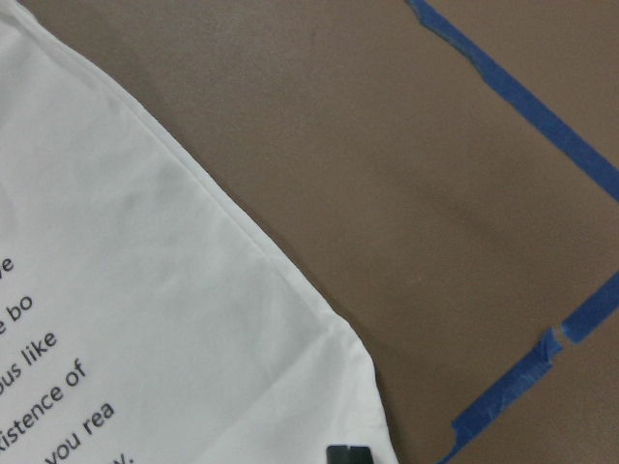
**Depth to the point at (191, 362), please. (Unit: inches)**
7.9 in

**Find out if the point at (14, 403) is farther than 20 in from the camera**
no

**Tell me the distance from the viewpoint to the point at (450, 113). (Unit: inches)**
7.9 in

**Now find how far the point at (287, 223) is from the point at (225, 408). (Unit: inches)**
3.4 in

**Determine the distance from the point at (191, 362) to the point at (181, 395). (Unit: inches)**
0.6 in

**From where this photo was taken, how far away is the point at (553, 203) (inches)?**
7.4 in

